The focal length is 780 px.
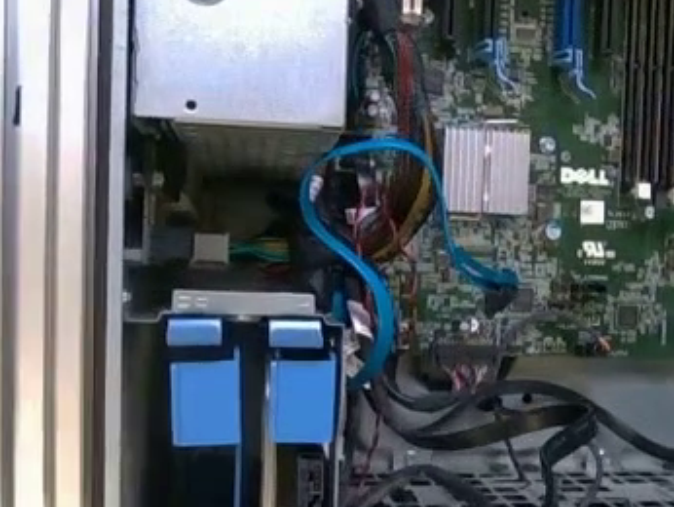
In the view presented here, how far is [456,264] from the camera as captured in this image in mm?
386

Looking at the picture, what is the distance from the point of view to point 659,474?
1.268ft

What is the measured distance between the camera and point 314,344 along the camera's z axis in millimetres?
237

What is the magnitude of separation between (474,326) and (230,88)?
204 mm

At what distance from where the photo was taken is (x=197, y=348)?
24.0cm

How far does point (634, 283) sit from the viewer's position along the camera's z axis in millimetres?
400

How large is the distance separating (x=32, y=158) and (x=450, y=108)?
20.5cm

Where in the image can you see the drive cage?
[242,445]

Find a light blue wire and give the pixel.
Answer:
[378, 303]

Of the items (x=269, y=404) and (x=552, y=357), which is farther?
(x=552, y=357)

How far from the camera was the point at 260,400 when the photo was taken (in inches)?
10.18

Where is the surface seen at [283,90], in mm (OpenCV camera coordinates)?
(-16, -48, 233)

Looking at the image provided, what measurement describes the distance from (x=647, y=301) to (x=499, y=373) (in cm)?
8.7

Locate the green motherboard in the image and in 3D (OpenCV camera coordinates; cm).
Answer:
(647, 190), at (15.3, -3.1, 38.0)

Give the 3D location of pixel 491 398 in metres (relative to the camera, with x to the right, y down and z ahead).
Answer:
(0.079, 0.074, 0.389)

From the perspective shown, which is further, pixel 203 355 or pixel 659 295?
pixel 659 295

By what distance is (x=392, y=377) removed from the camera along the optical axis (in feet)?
1.257

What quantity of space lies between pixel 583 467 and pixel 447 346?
0.101 m

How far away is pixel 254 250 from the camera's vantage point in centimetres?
31.1

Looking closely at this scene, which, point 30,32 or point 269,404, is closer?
point 269,404
